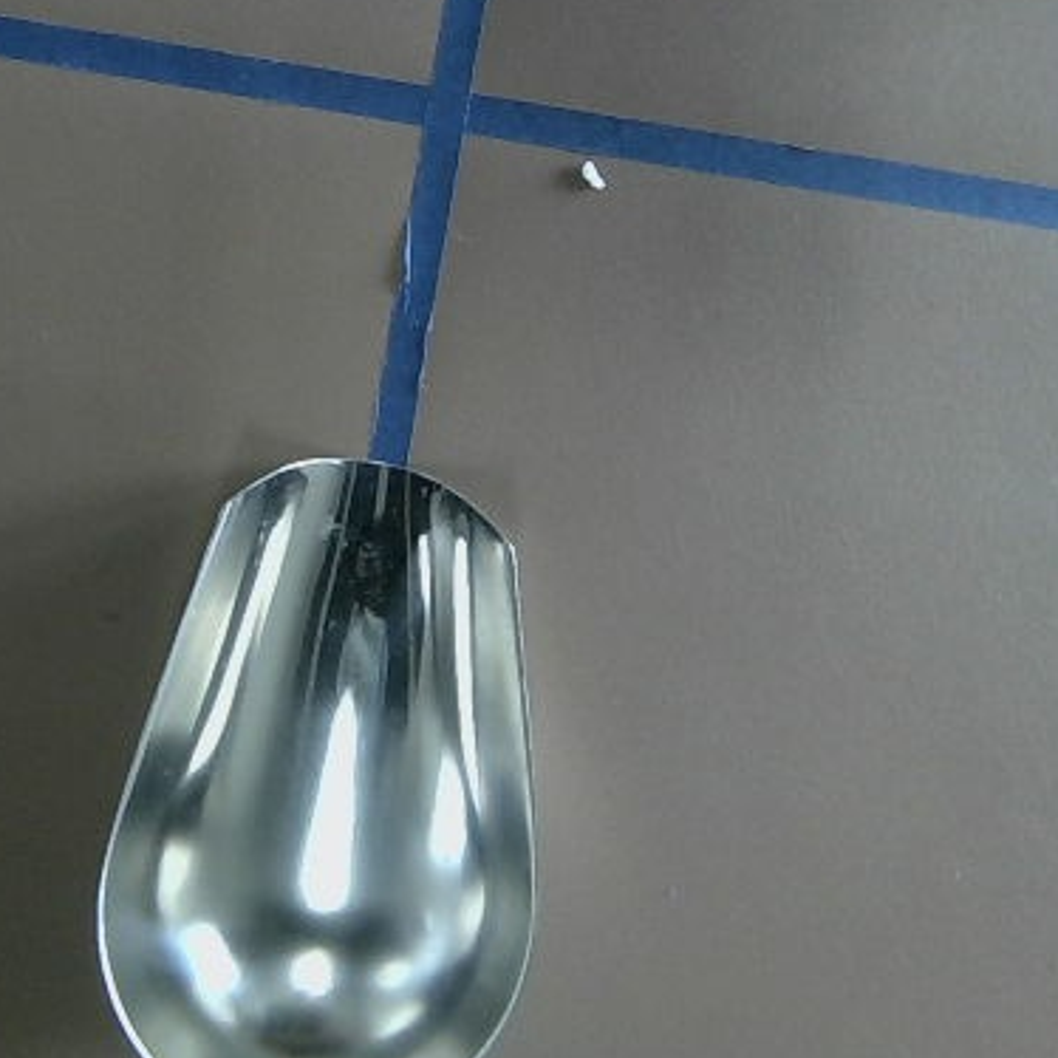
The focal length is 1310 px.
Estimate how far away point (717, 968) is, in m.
0.329
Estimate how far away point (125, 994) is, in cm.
28.6
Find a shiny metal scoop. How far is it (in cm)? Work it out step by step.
Pixel: (315, 903)
Edges: (131, 775), (527, 775)
Size in the image = 527 - 131 = 396 px
True size ≈ 9.2 cm
Depth = focal length * true size / size in the image = 1310 * 9.2 / 396 = 30.4 cm
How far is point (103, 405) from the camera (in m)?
0.323
